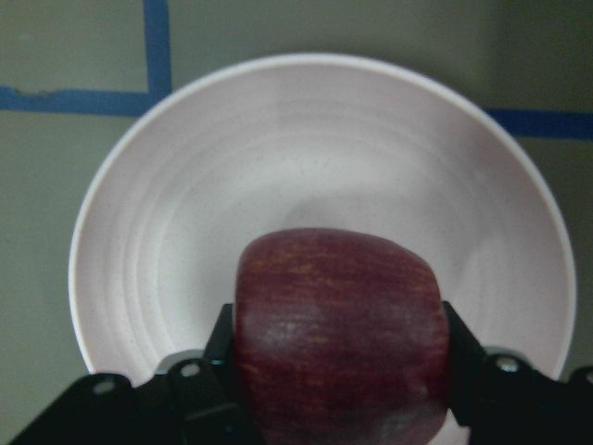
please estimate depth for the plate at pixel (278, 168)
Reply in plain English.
I'd estimate 0.176 m.
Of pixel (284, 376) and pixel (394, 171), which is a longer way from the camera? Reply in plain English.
Pixel (394, 171) is the farther one.
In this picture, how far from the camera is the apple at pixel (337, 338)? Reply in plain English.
The depth is 0.112 m.
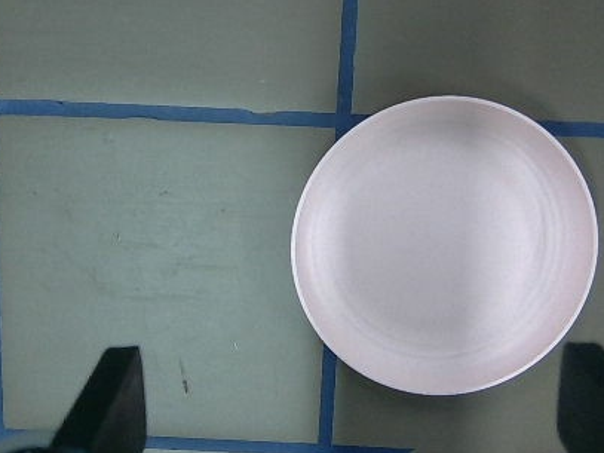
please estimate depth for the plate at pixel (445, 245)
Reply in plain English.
I'd estimate 0.472 m.
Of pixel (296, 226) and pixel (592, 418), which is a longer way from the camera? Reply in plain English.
Pixel (296, 226) is the farther one.
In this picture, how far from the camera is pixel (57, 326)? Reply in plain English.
The depth is 0.492 m.
